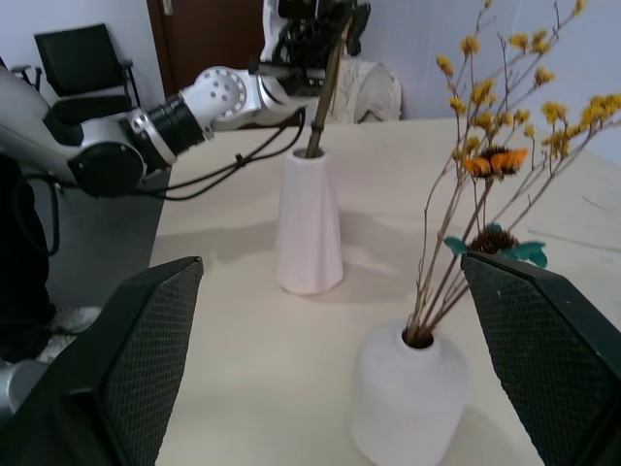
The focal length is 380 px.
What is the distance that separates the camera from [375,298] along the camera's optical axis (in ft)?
1.329

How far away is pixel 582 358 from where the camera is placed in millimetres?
62

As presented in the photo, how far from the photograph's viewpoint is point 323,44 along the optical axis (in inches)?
12.30

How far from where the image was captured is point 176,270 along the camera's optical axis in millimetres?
86

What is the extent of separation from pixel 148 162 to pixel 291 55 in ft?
0.588

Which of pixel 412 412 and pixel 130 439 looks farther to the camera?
pixel 412 412

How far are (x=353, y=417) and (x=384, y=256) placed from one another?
22.8 centimetres

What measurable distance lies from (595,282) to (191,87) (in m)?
0.492

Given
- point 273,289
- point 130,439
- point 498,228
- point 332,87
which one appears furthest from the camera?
point 273,289

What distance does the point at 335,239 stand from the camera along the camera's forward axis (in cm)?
38.1

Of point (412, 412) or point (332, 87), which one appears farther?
point (332, 87)

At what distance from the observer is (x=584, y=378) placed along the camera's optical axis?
0.201ft

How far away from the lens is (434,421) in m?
0.227

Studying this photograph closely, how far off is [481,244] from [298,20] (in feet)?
0.779

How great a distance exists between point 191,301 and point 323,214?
27.0cm

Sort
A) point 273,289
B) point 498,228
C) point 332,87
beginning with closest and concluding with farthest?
point 498,228 < point 332,87 < point 273,289

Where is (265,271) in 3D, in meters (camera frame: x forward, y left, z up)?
(0.436, 0.043, -0.046)

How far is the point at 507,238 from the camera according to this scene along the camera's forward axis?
20.1 centimetres

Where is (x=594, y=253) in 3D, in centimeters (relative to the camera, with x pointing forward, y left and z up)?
(46.7, -36.2, -2.9)

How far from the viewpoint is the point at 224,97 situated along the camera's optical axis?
391 mm

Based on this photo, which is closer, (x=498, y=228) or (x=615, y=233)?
(x=498, y=228)

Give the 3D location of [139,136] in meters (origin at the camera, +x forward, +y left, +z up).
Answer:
(0.380, 0.163, 0.094)
